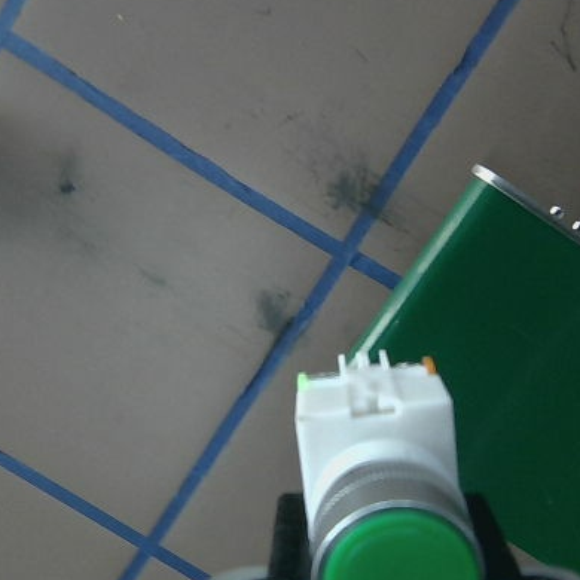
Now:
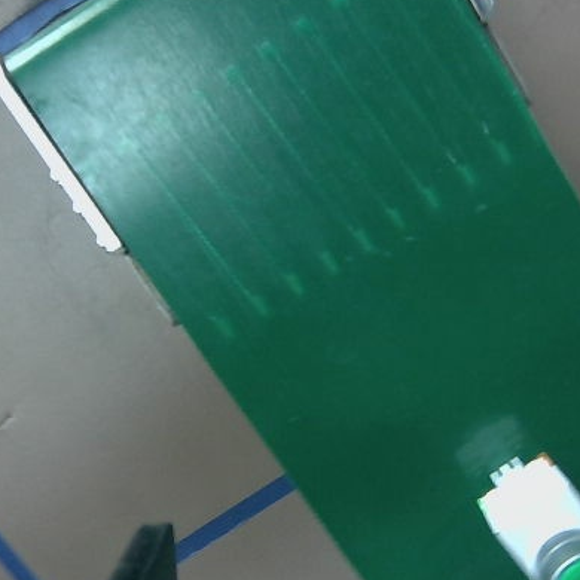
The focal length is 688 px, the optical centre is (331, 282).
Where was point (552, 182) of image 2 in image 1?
out of view
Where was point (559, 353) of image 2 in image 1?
out of view
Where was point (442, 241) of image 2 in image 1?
out of view
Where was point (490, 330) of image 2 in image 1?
out of view
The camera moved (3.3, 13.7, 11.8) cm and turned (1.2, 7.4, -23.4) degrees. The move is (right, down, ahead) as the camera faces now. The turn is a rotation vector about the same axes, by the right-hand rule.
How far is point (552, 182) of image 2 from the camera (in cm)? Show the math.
In image 1: out of view, so can't triangulate
Estimated depth ≈ 24.3 cm
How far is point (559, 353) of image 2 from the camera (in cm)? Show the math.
In image 1: out of view, so can't triangulate
Estimated depth ≈ 25.3 cm
